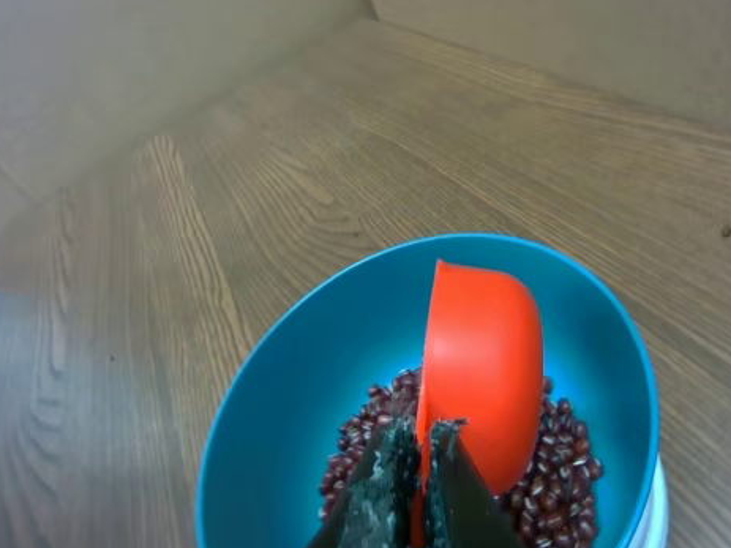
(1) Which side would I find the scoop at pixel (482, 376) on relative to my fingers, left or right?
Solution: right
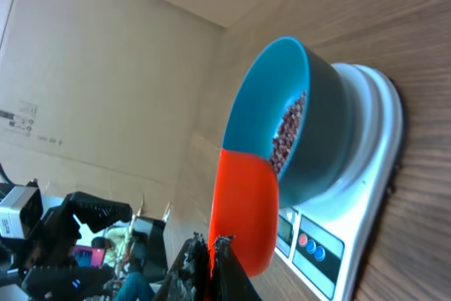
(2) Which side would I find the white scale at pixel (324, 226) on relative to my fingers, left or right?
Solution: right
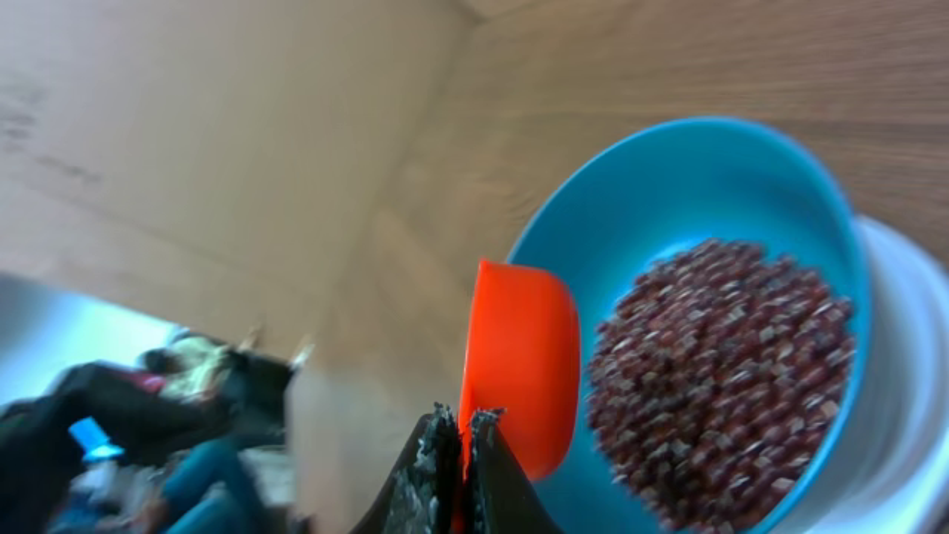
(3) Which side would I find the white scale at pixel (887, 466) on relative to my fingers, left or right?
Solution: right
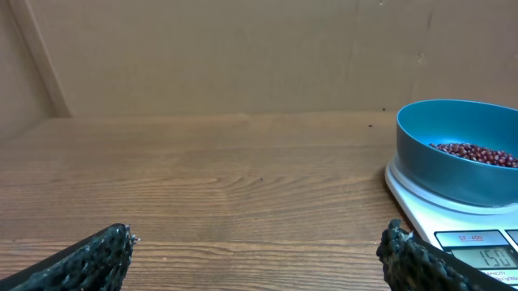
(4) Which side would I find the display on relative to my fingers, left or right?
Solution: right
